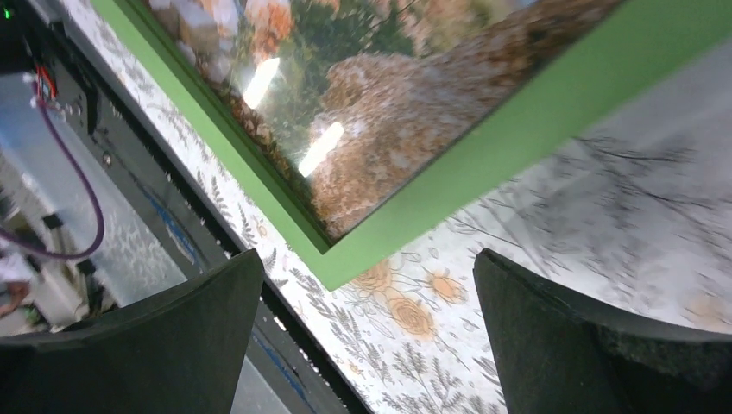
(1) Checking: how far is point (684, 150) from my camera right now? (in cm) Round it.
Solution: ~11 cm
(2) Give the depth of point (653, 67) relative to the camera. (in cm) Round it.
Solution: ~9 cm
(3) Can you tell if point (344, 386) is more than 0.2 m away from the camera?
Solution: Yep
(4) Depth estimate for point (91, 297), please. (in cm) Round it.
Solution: ~80 cm
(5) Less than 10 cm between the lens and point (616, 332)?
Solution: Yep
